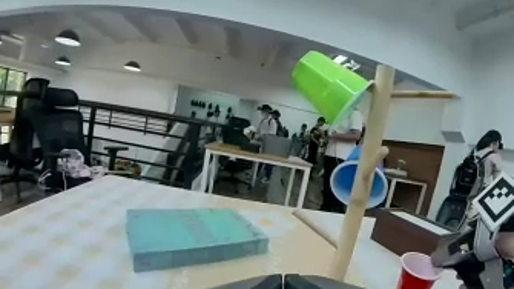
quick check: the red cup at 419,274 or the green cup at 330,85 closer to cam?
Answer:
green cup
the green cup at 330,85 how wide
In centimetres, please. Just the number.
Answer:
5.1
